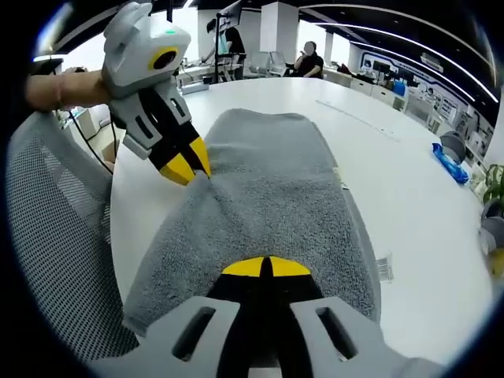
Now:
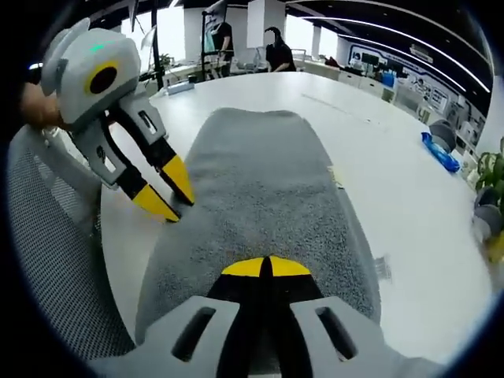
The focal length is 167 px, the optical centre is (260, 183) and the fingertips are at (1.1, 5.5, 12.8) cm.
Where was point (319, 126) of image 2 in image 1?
[327, 130]
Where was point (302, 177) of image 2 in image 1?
[308, 176]
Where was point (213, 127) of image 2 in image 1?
[225, 126]
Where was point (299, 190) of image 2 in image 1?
[305, 187]
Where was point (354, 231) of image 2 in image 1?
[358, 229]
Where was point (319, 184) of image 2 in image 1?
[324, 183]
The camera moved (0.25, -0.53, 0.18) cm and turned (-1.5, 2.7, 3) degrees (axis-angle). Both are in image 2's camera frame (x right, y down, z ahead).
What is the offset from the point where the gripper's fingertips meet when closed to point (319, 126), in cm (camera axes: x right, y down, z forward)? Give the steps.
In image 1: (327, 130)
Lens distortion: small
Without the rotation = (327, 130) rotated by (1.5, -2.7, -3) degrees = (316, 123)
Disparity in x = 316 − 319 = -3 px, too small to triangulate
Estimated depth ≈ 30.2 cm
Right of the camera ≈ 11.5 cm
Down from the camera ≈ -11.3 cm
Offset = (right, down, depth) − fingertips = (11.5, -11.3, 30.2) − (1.1, 5.5, 12.8) = (10.4, -16.8, 17.4) cm
Between the fingers? no
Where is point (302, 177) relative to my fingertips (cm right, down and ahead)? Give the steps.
In image 1: (308, 176)
Lens distortion: small
Without the rotation = (308, 176) rotated by (1.5, -2.7, -3) degrees = (299, 169)
Disparity in y = 169 − 177 = -8 px, too small to triangulate
Estimated depth ≈ 18.5 cm
Right of the camera = (x − centre x) × depth / focal length = (302 − 260) × 18.5 / 167 = 4.7 cm
Down from the camera = (y − centre y) × depth / focal length = (177 − 183) × 18.5 / 167 = -0.7 cm
Offset = (right, down, depth) − fingertips = (4.7, -0.7, 18.5) − (1.1, 5.5, 12.8) = (3.6, -6.2, 5.7) cm
Between the fingers? no
